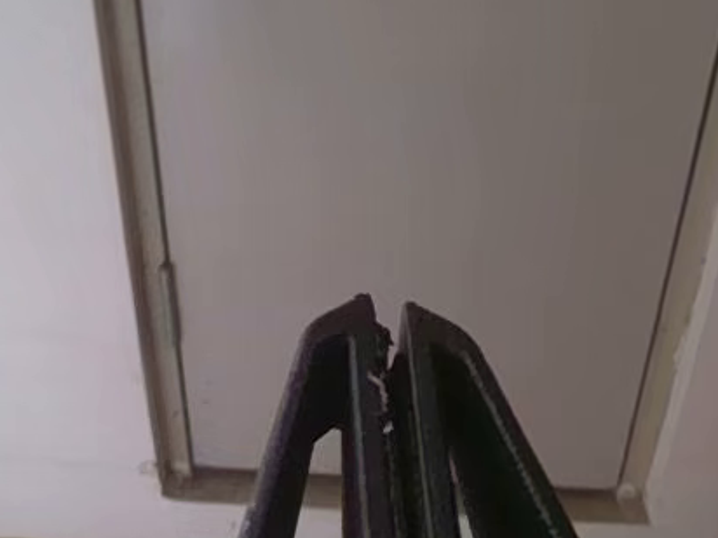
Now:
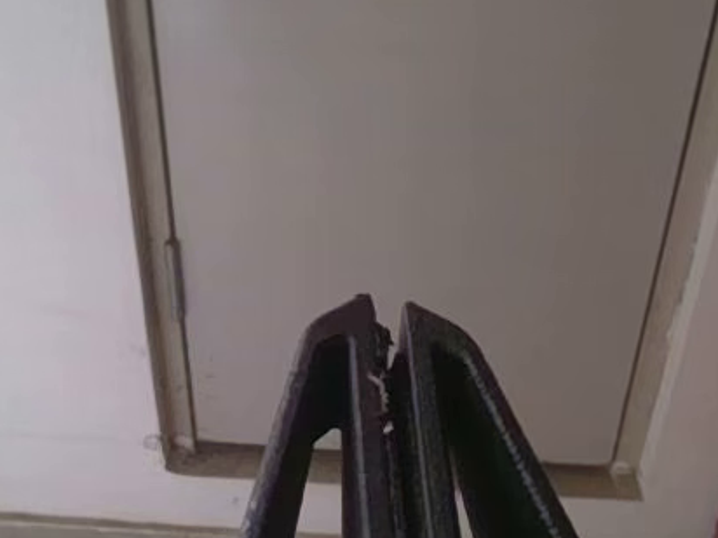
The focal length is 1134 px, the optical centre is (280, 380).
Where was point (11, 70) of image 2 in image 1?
out of view
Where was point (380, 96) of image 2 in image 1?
[379, 117]
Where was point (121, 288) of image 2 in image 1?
[114, 313]
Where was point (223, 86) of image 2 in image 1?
[218, 108]
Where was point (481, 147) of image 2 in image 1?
[483, 168]
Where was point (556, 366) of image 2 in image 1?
[561, 389]
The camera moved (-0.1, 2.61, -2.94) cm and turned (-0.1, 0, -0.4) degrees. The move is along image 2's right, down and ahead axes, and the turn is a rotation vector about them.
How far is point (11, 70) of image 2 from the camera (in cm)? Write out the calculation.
Match in image 1: out of view, so can't triangulate
Depth ~ 106.1 cm
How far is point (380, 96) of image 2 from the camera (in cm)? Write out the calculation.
Match in image 1: (379, 117)
Lens distortion: small
With the camera's turn undone = (379, 117) rotated by (0.1, 0, 0.4) degrees = (381, 116)
Disparity in y = 116 - 96 = 20 px
Pixels from centre = 116 - 380 = -264 px
Depth = (focal length * move down - pixels from centre * move ahead) / disparity = (1134 * 2.61 - (-264) * (-2.94)) / 20 = (2959.74 - 776.16) / 20 = 2183.58 / 20 = 109.2 cm
